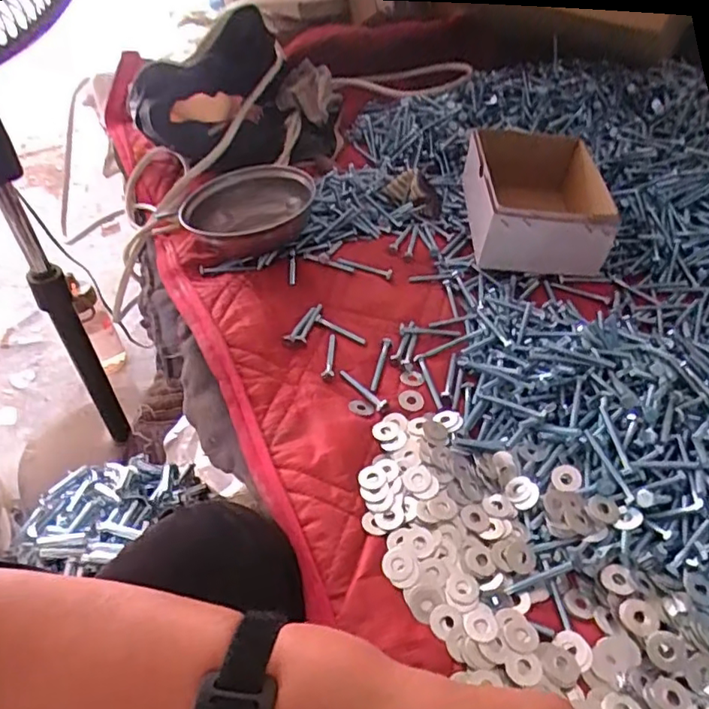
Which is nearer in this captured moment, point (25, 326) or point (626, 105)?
point (626, 105)

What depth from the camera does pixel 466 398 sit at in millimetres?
493

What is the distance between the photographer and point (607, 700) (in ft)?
1.111

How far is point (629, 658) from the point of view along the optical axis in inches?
13.85

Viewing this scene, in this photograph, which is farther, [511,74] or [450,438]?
[511,74]

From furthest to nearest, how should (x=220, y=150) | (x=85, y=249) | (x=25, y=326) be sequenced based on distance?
(x=85, y=249), (x=25, y=326), (x=220, y=150)

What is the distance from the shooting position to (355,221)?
2.129ft

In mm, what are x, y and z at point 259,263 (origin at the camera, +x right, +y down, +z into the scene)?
(-104, -99, 628)

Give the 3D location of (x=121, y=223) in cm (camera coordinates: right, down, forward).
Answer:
(-50.1, -28.1, 123.5)

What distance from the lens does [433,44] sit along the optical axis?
82.8 centimetres

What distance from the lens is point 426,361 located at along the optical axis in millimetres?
522

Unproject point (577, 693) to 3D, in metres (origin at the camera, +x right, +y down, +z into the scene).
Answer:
(0.133, 0.203, 0.344)

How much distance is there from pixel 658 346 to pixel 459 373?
0.171 metres

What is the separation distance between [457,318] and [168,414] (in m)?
0.615

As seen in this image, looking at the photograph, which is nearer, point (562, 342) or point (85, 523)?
point (562, 342)

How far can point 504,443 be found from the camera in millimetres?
462

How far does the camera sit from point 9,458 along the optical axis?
1000mm

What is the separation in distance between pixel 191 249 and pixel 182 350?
118mm

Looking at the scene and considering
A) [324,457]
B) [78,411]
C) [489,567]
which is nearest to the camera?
[489,567]

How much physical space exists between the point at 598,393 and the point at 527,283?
17.8 centimetres

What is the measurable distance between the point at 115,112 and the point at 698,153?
68.9cm

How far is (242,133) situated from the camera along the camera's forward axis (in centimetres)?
69.9

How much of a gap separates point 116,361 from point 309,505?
32.41 inches
